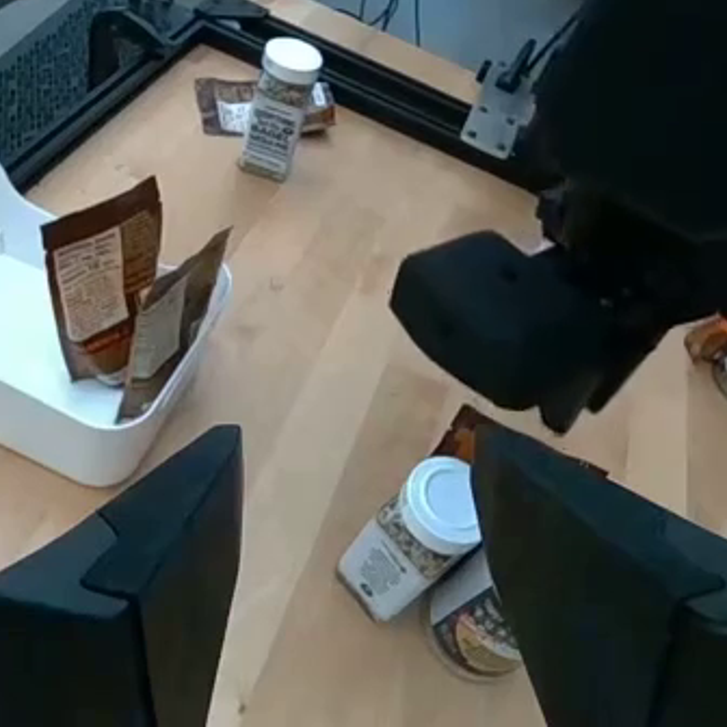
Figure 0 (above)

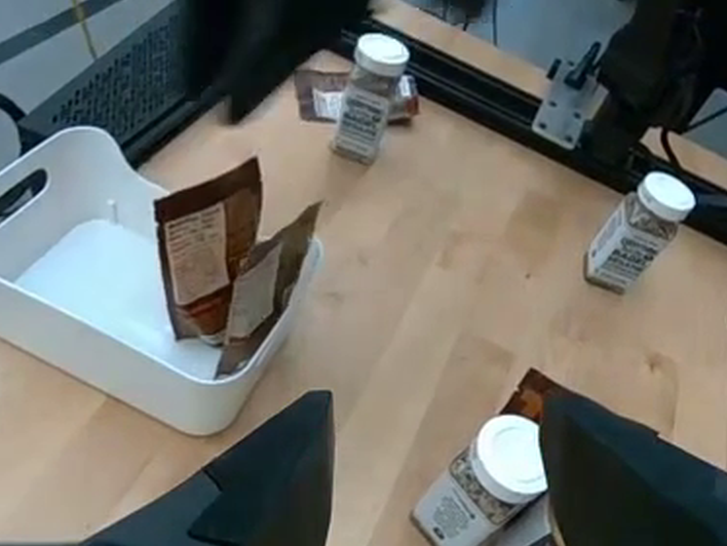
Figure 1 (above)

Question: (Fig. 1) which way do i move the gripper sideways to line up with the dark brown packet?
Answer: left

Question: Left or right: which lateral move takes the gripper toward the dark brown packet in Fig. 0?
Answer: left

